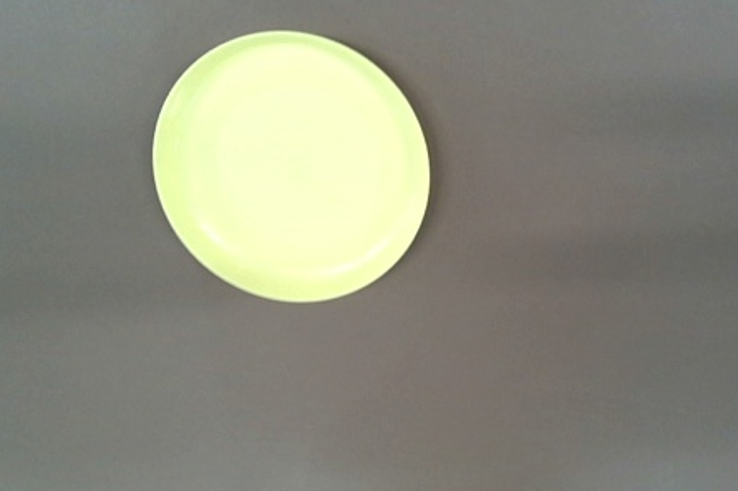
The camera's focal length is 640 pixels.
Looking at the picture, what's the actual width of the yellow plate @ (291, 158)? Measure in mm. Approx. 185 mm.
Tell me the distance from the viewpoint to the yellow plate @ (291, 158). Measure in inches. Approx. 17.4 in.
